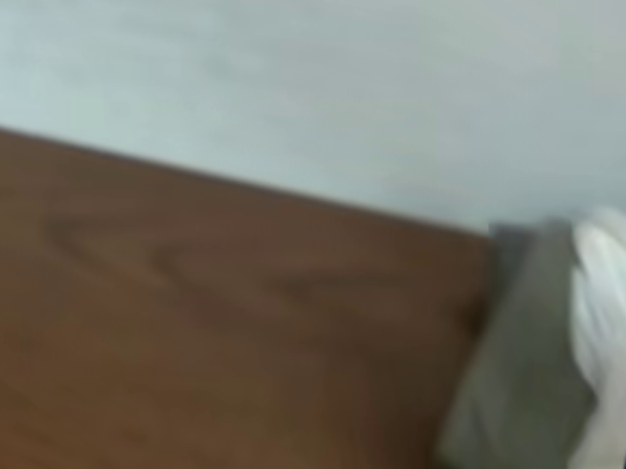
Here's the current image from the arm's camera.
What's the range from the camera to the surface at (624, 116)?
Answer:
I'd say 50.0 cm.
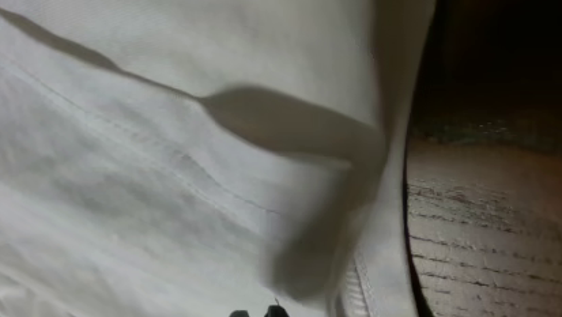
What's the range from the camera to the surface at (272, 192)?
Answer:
I'd say 12.5 cm.
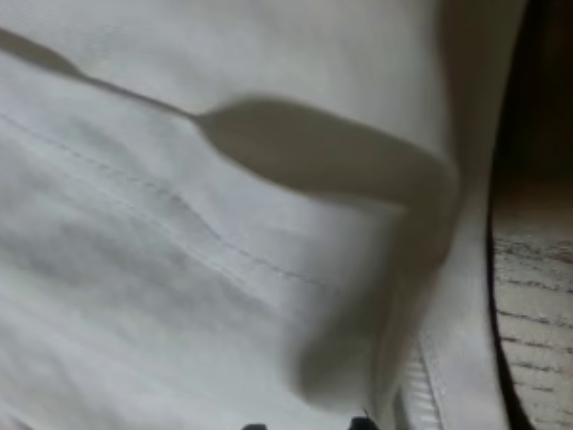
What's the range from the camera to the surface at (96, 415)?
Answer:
I'd say 16.6 cm.
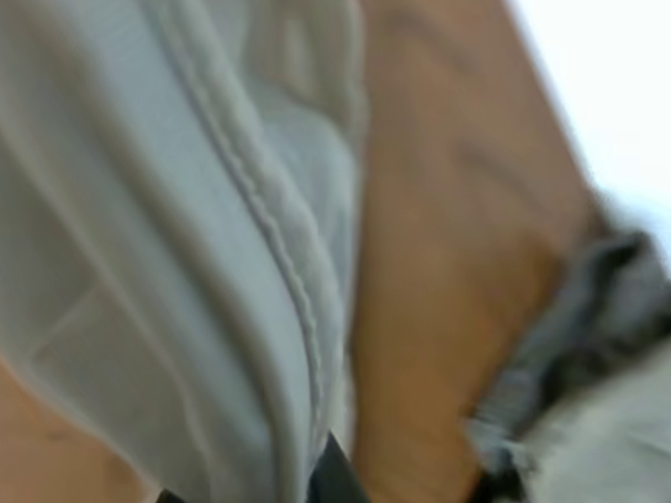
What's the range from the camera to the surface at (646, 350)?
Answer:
I'd say 40.7 cm.
